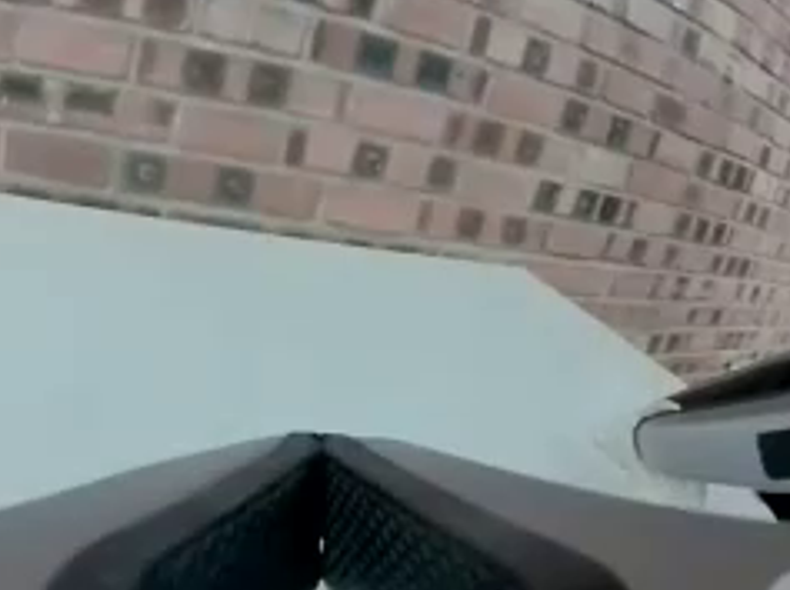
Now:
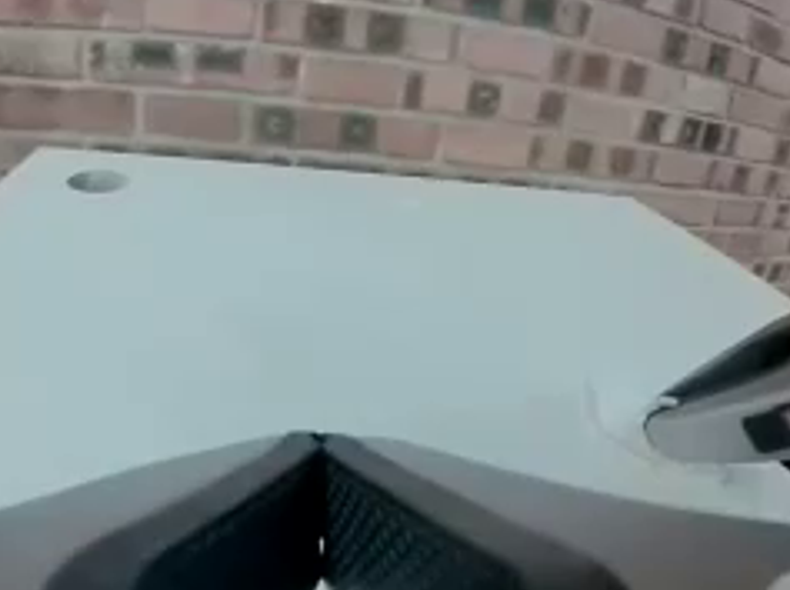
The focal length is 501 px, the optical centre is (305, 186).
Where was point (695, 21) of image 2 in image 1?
[596, 93]
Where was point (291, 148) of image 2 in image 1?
[161, 198]
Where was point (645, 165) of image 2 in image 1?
[537, 235]
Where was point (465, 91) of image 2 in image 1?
[350, 151]
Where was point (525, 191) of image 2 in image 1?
[413, 257]
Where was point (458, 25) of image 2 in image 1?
[347, 82]
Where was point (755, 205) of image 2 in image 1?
[653, 277]
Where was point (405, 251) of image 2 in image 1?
[256, 323]
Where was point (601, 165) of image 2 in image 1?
[492, 233]
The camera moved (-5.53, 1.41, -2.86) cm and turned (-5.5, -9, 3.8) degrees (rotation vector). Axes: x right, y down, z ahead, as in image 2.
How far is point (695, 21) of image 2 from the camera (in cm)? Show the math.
In image 1: (596, 93)
Lens distortion: too large to triangulate
Depth ~ 59.0 cm
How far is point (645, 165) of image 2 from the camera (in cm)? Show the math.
In image 1: (537, 235)
Lens distortion: too large to triangulate
Depth ~ 66.3 cm
